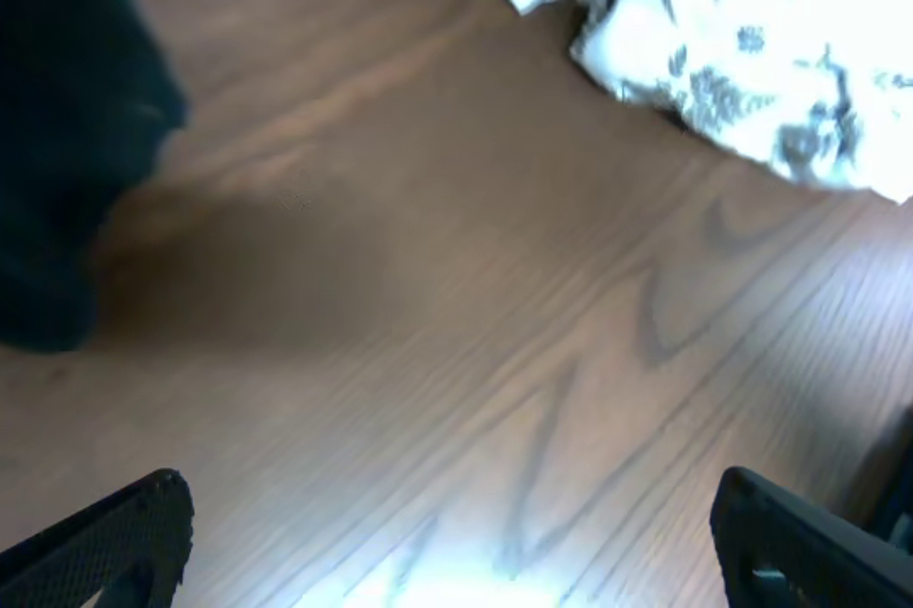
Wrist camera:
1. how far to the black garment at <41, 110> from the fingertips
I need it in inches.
I estimate 10.7 inches.
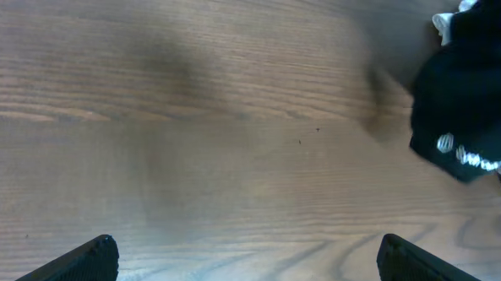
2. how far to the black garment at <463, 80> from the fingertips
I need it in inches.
I estimate 13.1 inches.
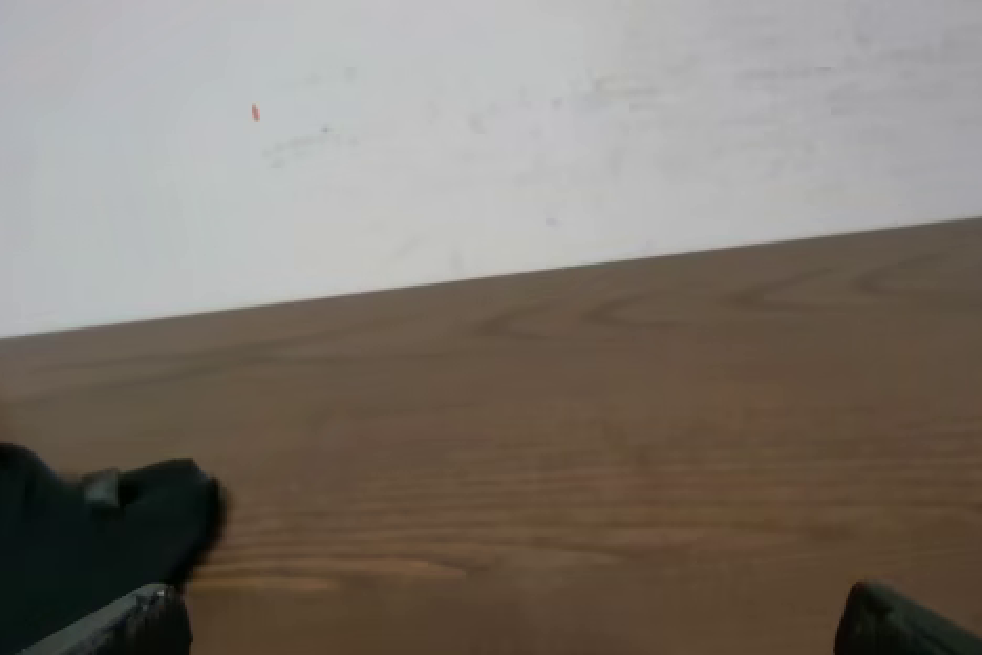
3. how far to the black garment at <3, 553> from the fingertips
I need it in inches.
I estimate 13.3 inches.
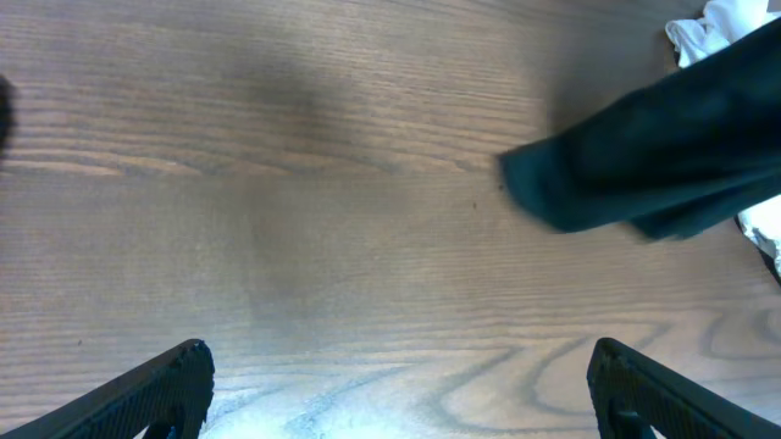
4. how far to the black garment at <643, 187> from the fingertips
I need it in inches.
I estimate 14.9 inches.
